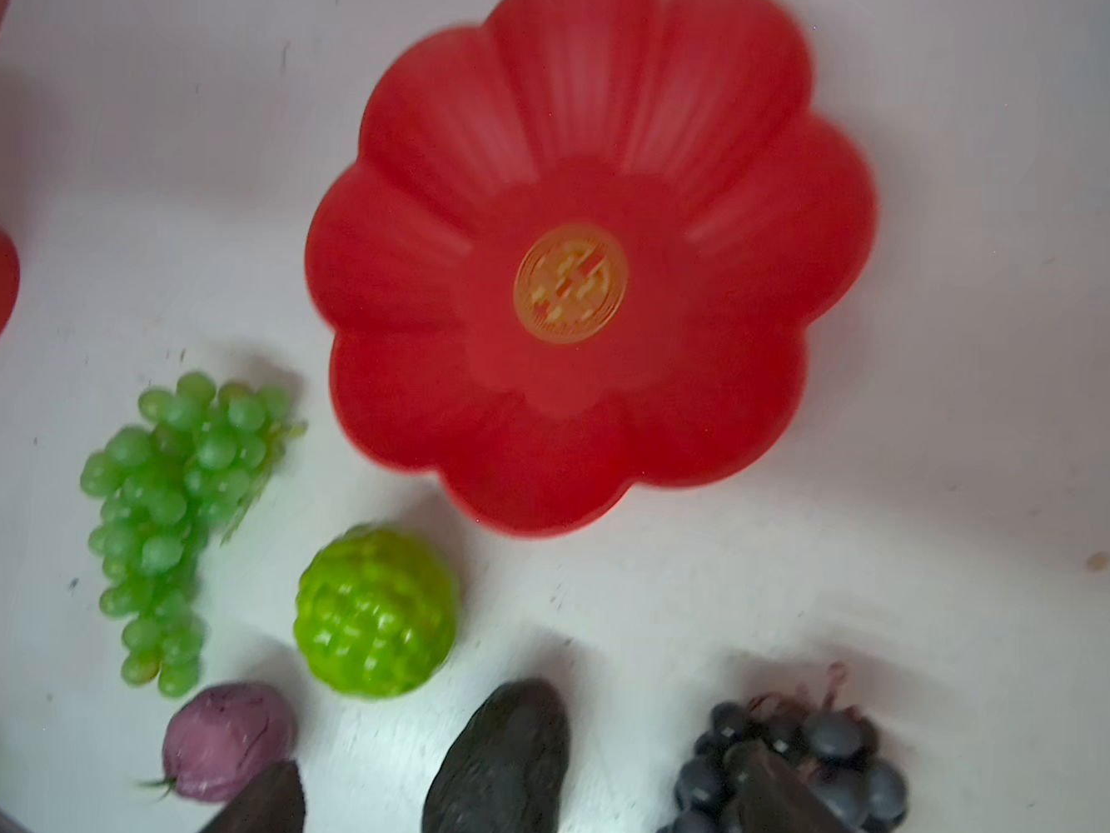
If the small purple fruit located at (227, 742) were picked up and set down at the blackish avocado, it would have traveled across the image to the right.
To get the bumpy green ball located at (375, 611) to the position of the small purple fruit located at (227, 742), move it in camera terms 0.078 meters left, 0.065 meters down and 0.026 meters forward.
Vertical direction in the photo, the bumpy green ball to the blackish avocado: down.
